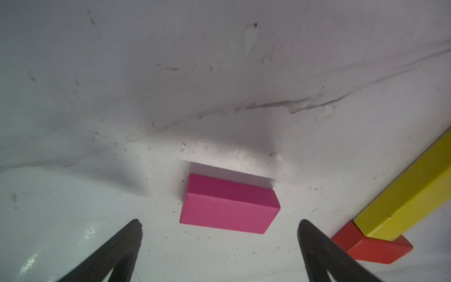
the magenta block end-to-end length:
0.060 m.
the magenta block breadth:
0.030 m.
